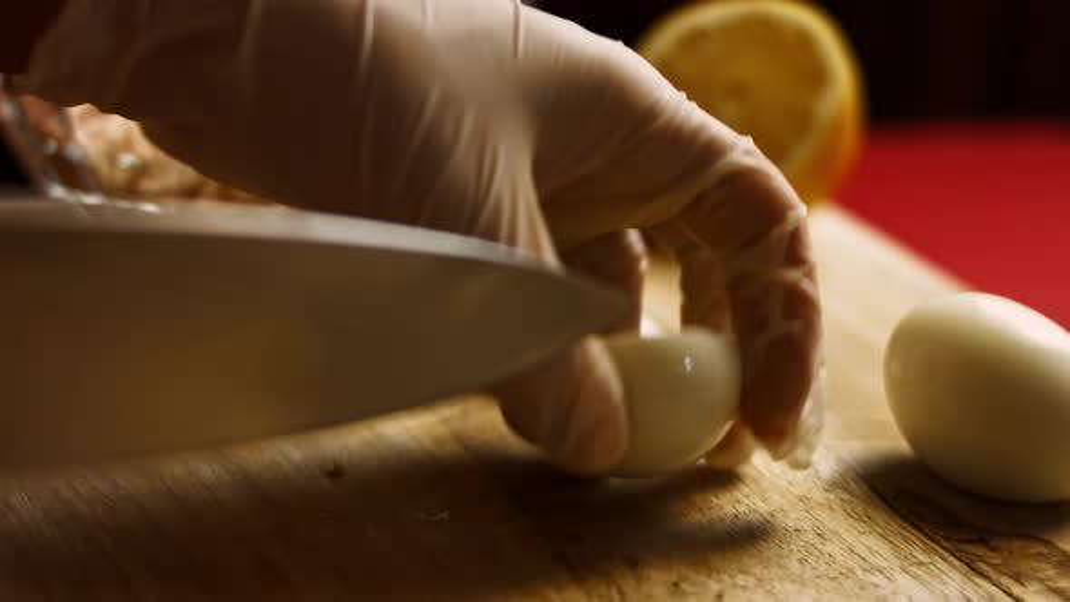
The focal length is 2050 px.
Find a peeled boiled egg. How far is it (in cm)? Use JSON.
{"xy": [675, 398], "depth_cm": 48.8}
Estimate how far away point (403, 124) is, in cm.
47.7
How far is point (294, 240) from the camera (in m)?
0.42
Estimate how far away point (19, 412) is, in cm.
43.6
